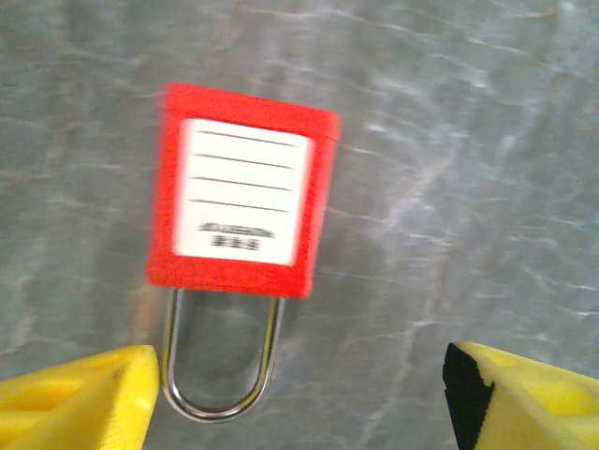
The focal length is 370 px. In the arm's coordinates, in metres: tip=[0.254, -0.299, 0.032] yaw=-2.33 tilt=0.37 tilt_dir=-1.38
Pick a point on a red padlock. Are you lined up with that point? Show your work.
Red padlock: at (239, 192)
Spot straight below the gripper: (286, 330)
Offset right in the picture ≈ -0.014 m
Offset up in the picture ≈ 0.044 m
Picture right, in the arm's axes = (cos(yaw), sin(yaw)) = (cos(-2.33), sin(-2.33)) = (-0.688, -0.725)
Picture up, in the arm's axes = (-sin(yaw), cos(yaw)) = (0.725, -0.688)
Move = offset right × picture right + offset up × picture up = -0.014 × (-0.688, -0.725) + 0.044 × (0.725, -0.688) = (0.042, -0.020) m
Target = tip + move = (0.254, -0.299) + (0.042, -0.020) = (0.296, -0.319) m
Length of the move = √(0.042² + (-0.020)²) = 0.047 m
Lined up (within 0.02 m)? 0.047 ≥ 0.02, so no
